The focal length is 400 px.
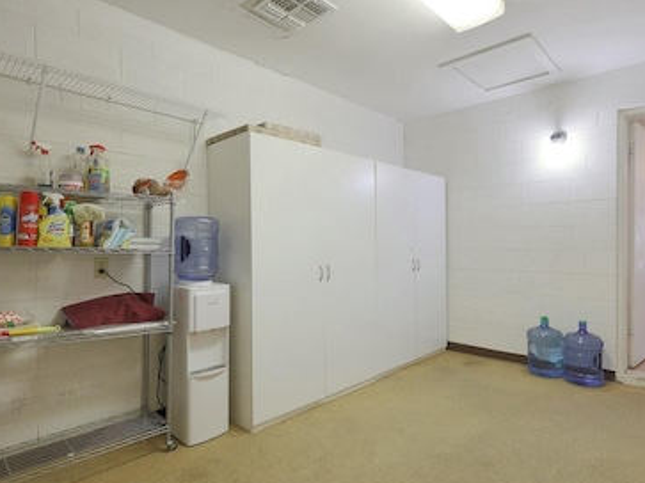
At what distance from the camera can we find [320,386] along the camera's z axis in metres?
2.63

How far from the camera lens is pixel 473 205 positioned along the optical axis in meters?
3.84

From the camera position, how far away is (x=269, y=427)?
91.8 inches

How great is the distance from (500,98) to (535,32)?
3.58 feet

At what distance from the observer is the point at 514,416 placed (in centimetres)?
245

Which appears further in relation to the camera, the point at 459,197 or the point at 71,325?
the point at 459,197

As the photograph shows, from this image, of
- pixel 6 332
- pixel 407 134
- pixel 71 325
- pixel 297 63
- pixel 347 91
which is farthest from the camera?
pixel 407 134

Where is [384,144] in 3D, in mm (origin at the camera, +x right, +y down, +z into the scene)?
(632, -982, 4115)

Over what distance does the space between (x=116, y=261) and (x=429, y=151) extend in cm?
312

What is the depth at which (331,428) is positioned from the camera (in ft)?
7.55

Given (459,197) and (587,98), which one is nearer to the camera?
(587,98)

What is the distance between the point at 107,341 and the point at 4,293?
54 cm

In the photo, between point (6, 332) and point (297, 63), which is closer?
point (6, 332)

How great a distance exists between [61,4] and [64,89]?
1.44 feet

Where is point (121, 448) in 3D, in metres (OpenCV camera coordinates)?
(-1.06, 1.09, 2.08)

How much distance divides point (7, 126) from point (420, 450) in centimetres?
259

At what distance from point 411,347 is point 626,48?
2701 mm

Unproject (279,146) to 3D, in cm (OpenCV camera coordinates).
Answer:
(-26, -57, 245)

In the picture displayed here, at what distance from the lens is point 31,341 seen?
1.63 meters

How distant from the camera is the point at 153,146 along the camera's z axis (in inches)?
94.4

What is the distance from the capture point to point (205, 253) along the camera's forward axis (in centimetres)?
241

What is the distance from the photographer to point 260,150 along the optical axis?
235 centimetres

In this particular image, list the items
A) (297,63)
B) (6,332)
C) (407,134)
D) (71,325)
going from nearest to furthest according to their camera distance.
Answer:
(6,332)
(71,325)
(297,63)
(407,134)
